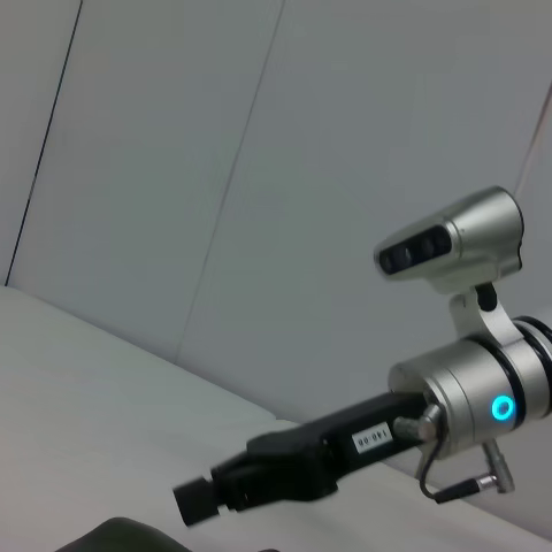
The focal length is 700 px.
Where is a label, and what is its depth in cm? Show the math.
Position in the image: (376, 436)
Endpoints: (355, 444), (389, 431)
Size in pixels = sqrt((389 - 355)^2 + (444 - 431)^2) = 36 px
Physical size ≈ 2.3 cm
Depth = focal length * physical size / size in pixels = 700 * 2.3 / 36 = 44.7 cm
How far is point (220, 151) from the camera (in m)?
1.043
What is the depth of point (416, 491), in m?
0.798
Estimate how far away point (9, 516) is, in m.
0.469
